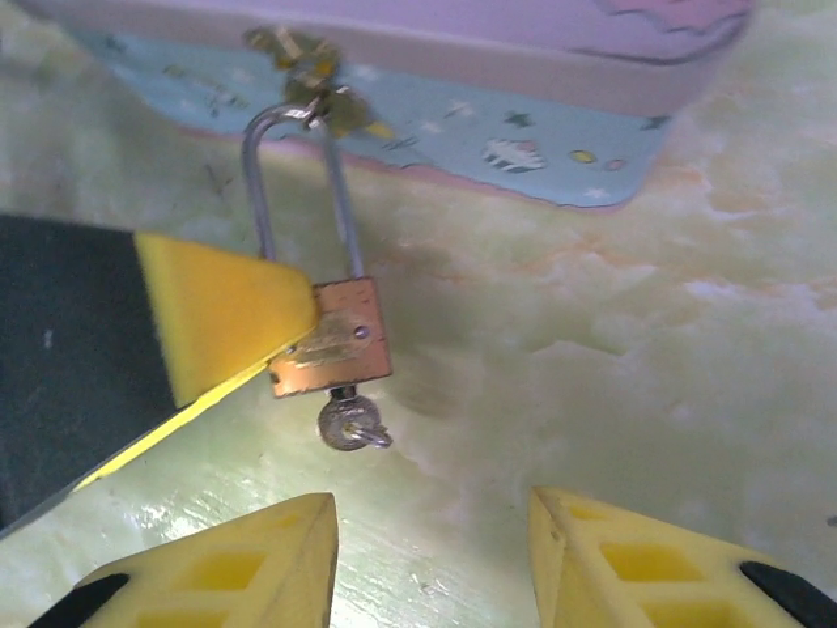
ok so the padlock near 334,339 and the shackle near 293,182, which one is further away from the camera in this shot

the shackle

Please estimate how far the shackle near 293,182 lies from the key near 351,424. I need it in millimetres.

93 mm

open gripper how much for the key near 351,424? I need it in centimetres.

1.6 cm

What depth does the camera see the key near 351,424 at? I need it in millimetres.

128 mm

